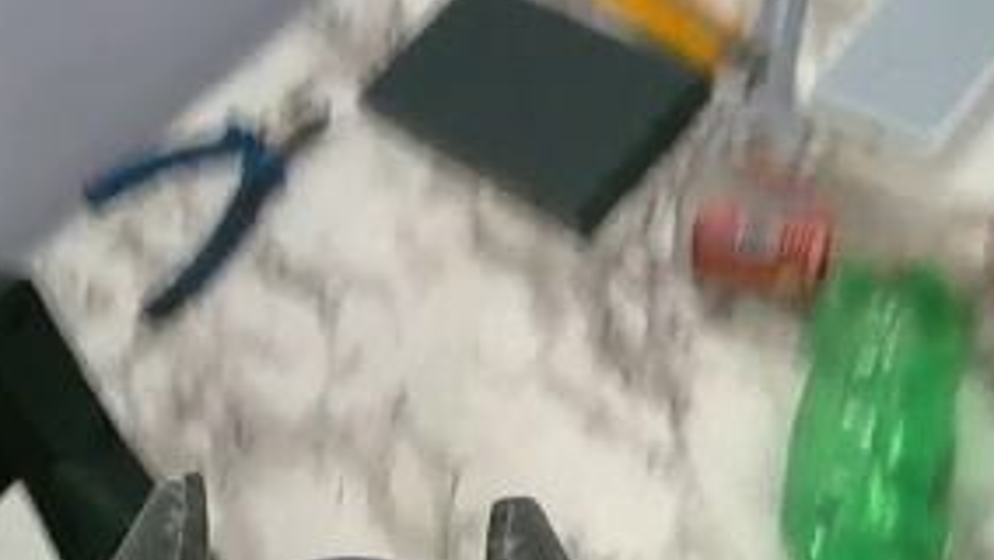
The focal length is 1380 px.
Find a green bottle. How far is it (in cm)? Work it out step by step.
Location: (894, 327)
Endpoints: (790, 467), (949, 488)
Size in the image = sqrt((949 - 790)^2 + (488 - 467)^2) = 160 px
Physical size: about 5.6 cm
Distance = focal length * physical size / size in the image = 1380 * 5.6 / 160 = 48.3 cm
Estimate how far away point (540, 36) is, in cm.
69.4
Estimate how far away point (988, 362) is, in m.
0.550
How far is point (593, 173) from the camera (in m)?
0.638
